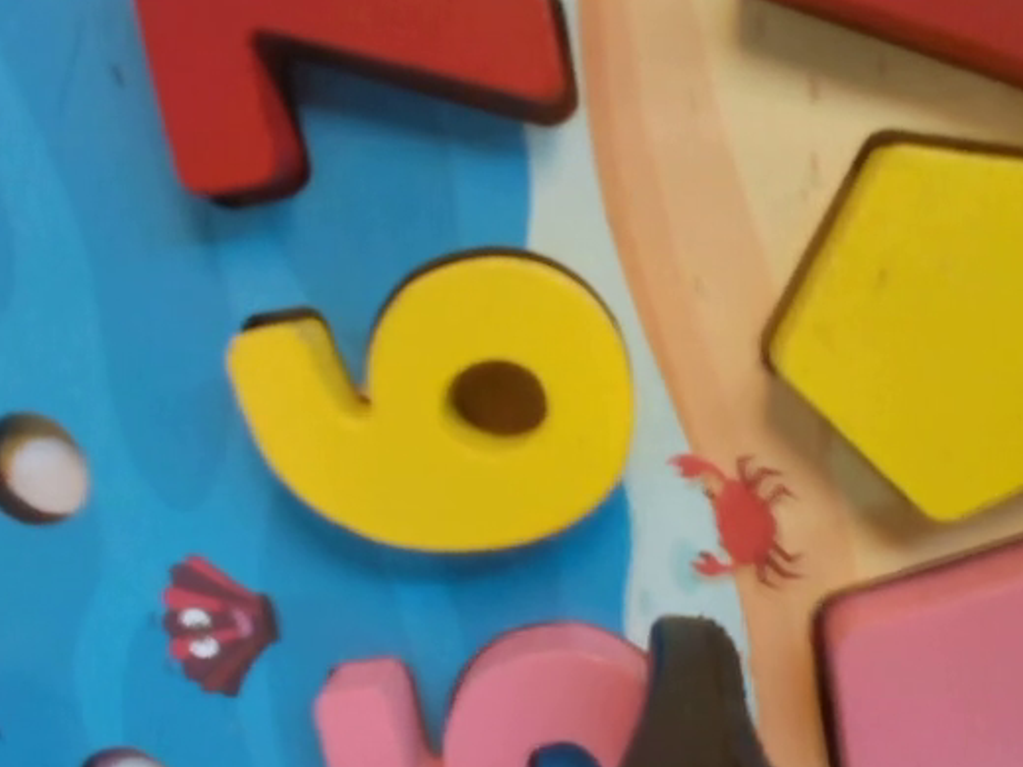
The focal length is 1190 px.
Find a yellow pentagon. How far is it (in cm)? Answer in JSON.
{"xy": [968, 319], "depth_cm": 11.1}
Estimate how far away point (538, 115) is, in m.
0.114
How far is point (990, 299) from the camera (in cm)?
11.0
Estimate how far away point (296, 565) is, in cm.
12.8
